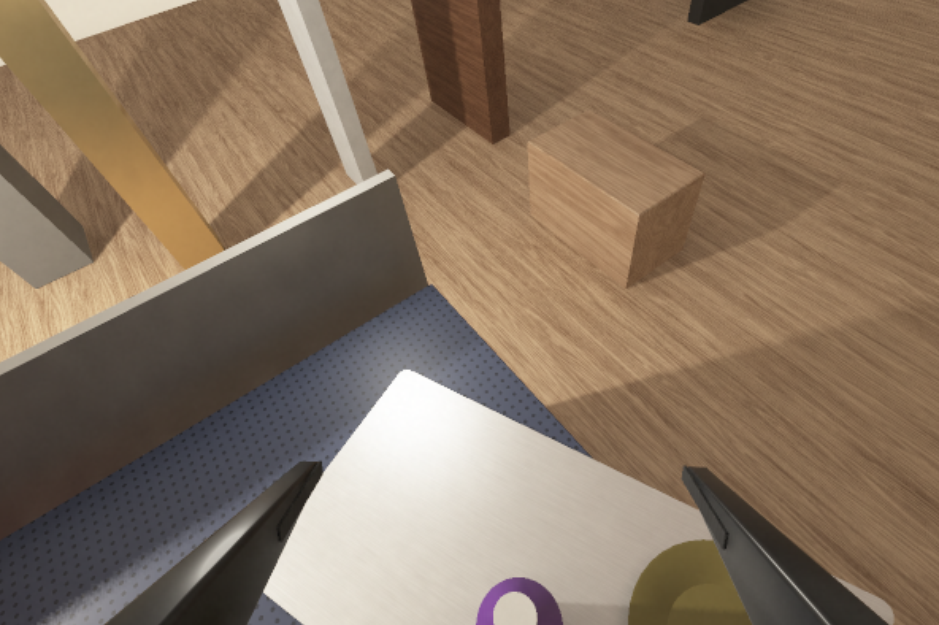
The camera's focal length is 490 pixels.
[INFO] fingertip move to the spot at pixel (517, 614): right by 1 centimetre / down by 21 centimetres / forward by 15 centimetres
